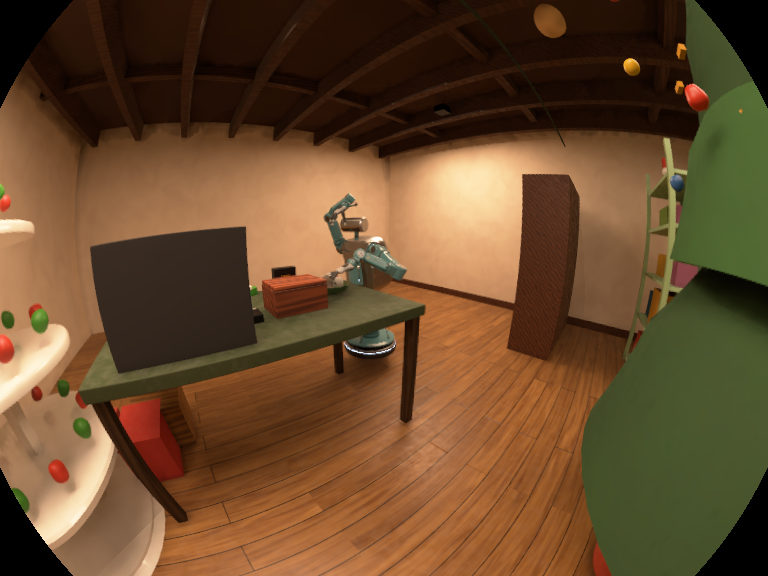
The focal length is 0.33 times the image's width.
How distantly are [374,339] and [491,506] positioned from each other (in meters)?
1.612

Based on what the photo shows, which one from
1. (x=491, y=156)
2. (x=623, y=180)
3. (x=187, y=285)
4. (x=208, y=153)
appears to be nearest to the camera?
(x=187, y=285)

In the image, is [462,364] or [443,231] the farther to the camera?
[443,231]

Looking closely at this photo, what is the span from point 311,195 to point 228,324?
13.489ft

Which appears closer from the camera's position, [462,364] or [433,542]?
[433,542]

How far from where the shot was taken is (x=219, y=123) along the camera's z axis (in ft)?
9.516

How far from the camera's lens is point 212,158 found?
3.011m

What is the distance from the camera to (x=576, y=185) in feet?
8.950

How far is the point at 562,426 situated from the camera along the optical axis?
4.223ft

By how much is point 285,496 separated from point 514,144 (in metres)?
4.857

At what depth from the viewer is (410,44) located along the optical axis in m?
1.394

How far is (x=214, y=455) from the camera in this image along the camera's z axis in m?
1.045

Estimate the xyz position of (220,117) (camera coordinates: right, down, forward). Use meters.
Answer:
(-2.510, -2.617, 2.734)

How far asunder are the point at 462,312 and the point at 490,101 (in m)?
3.031

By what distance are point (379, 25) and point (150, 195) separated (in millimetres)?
3694

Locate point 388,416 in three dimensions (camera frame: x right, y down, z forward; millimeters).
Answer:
(31, 875, 1590)

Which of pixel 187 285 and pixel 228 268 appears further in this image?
pixel 228 268

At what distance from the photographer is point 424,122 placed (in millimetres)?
3206

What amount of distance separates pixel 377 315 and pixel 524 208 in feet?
6.412

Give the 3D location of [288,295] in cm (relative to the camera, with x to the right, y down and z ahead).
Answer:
(-43.6, 3.4, 111.0)

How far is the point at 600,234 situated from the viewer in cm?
260.3

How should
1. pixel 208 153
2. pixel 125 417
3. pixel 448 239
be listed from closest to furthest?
1. pixel 125 417
2. pixel 208 153
3. pixel 448 239

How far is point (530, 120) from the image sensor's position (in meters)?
2.669
